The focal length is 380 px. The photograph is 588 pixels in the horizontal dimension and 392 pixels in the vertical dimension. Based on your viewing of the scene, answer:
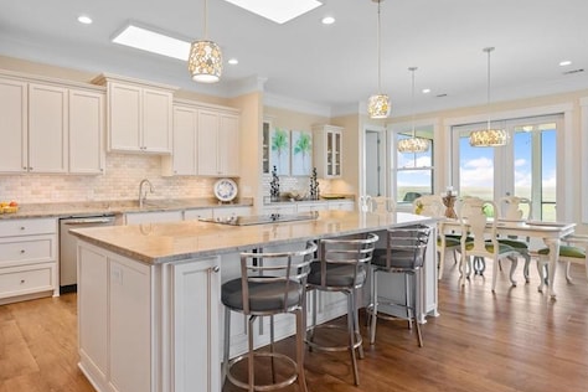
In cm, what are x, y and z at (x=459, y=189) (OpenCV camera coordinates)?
(306, -13, 743)

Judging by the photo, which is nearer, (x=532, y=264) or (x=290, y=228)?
(x=290, y=228)

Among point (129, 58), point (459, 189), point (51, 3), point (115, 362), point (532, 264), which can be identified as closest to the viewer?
point (115, 362)

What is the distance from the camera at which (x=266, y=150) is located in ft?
21.6

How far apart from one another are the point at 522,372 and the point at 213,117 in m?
4.70

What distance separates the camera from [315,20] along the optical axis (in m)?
3.79

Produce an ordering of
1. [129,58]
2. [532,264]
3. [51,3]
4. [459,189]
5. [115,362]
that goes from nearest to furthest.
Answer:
[115,362]
[51,3]
[129,58]
[532,264]
[459,189]

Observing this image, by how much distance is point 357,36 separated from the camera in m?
4.26

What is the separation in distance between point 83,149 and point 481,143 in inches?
196

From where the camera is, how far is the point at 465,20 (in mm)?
3950

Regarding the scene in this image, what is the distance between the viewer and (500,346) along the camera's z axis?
295 cm

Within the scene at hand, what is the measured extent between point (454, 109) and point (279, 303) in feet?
21.7

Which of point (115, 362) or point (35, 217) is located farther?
point (35, 217)

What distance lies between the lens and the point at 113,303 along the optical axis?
1886mm

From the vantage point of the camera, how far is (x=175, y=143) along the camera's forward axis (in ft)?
17.1

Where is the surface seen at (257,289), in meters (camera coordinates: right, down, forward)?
(-0.20, 0.51, 2.04)

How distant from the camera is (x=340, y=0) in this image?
340 cm

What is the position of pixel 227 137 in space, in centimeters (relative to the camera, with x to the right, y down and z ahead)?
(-106, -92, 586)

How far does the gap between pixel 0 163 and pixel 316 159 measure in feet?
17.2

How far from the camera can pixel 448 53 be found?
4934mm

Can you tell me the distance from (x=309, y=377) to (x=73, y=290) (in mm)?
3033

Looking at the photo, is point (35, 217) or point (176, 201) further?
point (176, 201)

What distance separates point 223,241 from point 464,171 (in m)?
6.49
